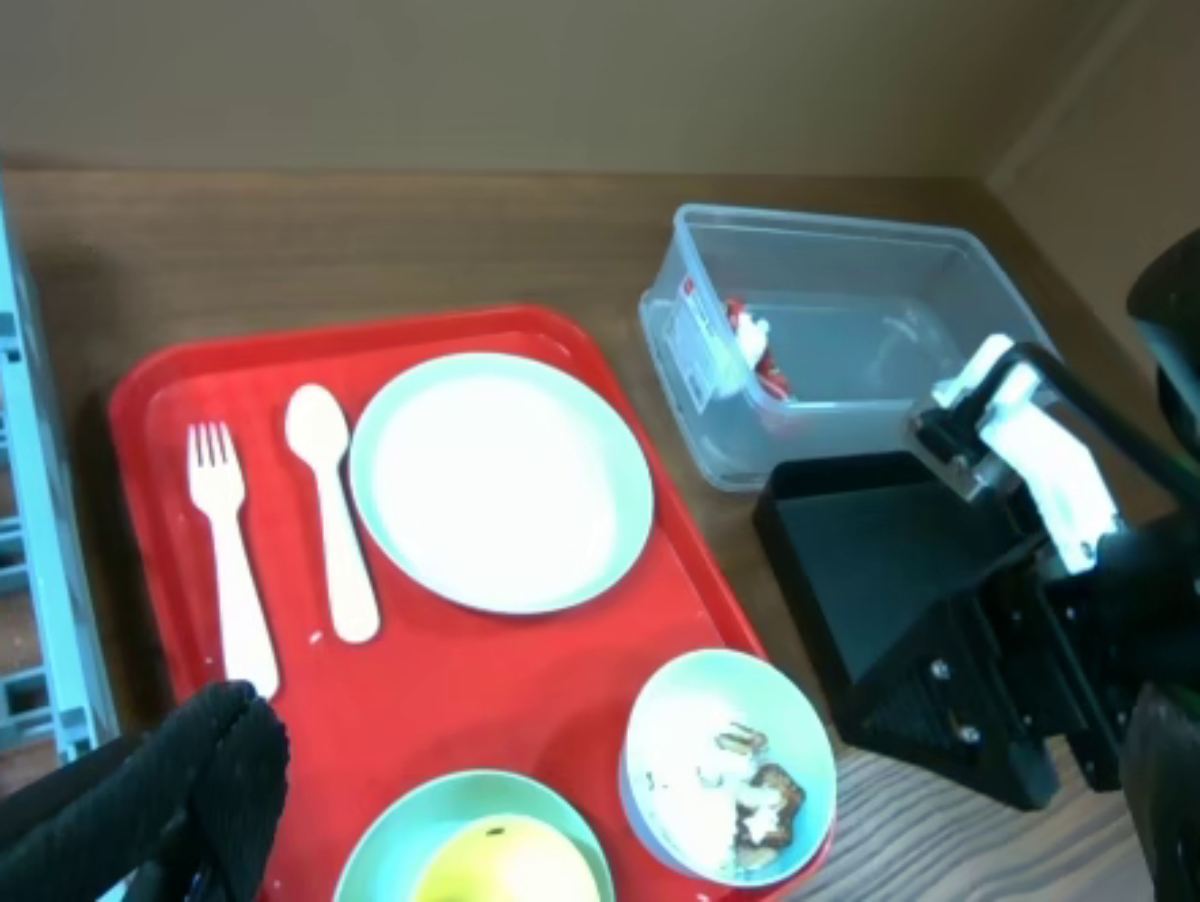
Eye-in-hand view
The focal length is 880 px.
width of the plate at [495, 465]?
A) 9.4 cm B) 35.0 cm C) 18.2 cm
-> C
the depth at the plate at [495, 465]?
A) 15.4 cm B) 55.1 cm C) 29.1 cm
-> B
Compare the white fork with the yellow cup: which one is closer to the camera?
A) the yellow cup B) the white fork
-> A
